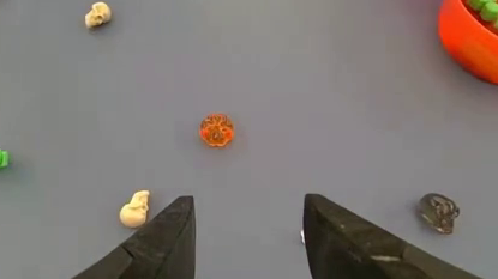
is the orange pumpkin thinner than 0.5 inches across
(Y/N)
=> N.
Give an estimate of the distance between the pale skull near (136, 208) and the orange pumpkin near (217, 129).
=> Straight line: 3.0 inches.
